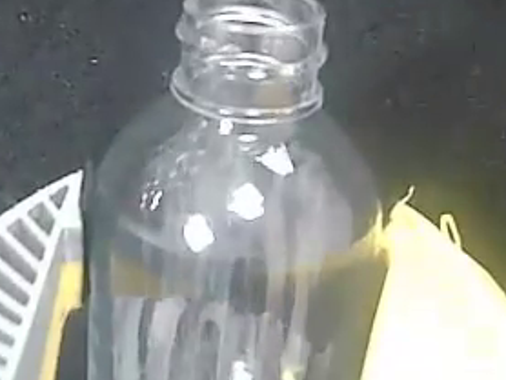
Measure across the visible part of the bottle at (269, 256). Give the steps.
True size ≈ 4.2 cm
Edge pixels: (88, 256), (379, 256)
Size in the image = 379 − 88 = 291 px
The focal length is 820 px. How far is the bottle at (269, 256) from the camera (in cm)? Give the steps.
Depth = focal length × true size / size in the image = 820 × 4.2 / 291 = 11.8 cm
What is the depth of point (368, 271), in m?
0.116
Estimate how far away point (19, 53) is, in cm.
18.4
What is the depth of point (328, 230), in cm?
11.3
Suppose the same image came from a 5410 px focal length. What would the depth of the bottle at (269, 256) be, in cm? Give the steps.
Depth = focal length × true size / size in the image = 5410 × 4.2 / 291 = 78.1 cm
